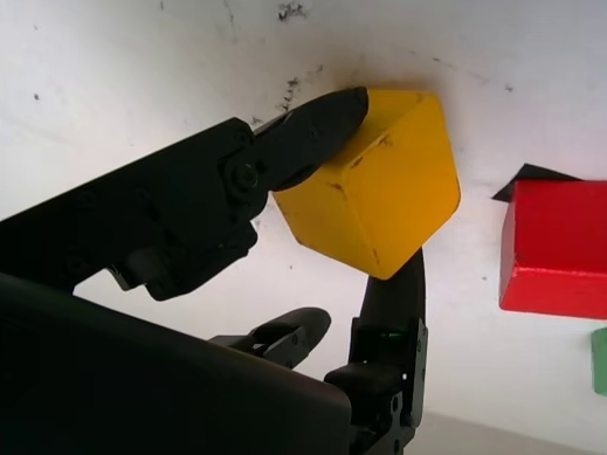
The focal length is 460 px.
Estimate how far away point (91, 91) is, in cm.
21.8
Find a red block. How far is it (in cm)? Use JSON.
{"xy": [573, 235], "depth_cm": 18.7}
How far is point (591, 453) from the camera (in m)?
0.690
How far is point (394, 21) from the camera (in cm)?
15.3
